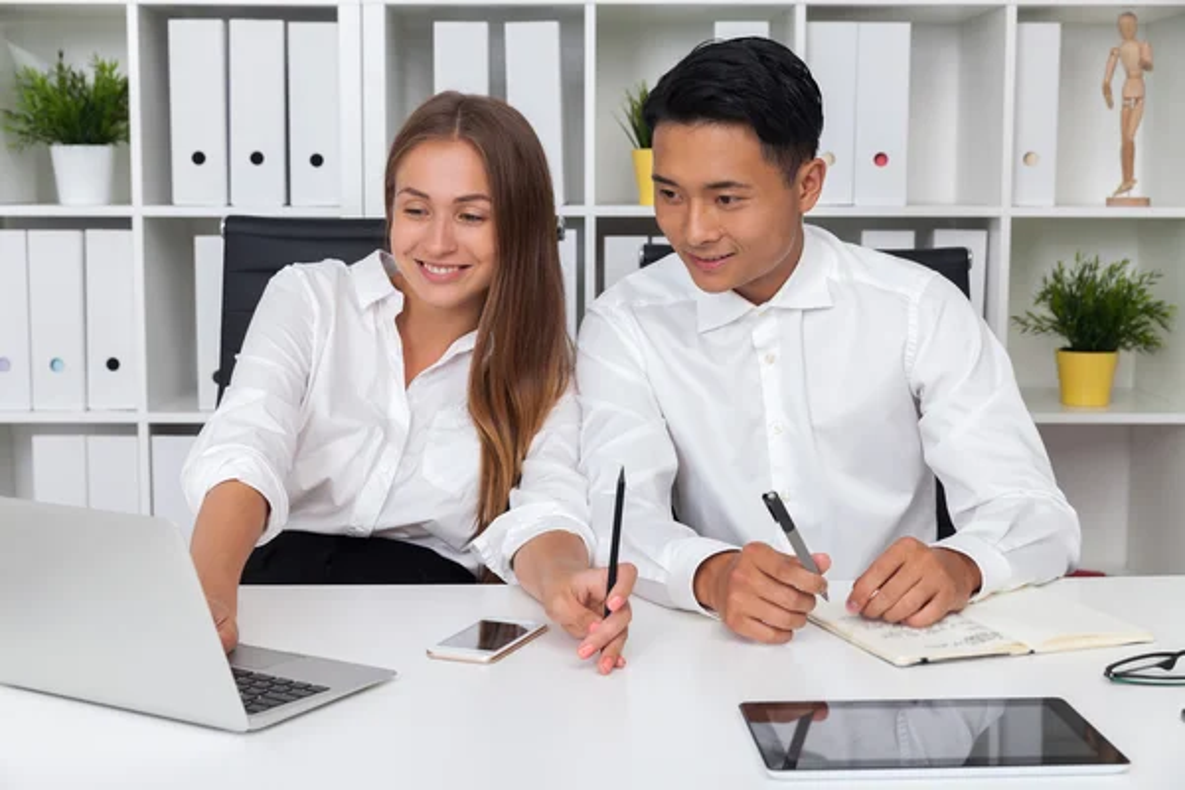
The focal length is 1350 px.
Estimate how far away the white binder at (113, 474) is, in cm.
262.7
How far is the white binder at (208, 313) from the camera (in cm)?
258.8
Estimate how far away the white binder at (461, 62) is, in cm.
254.1
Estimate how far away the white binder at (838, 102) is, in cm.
258.0
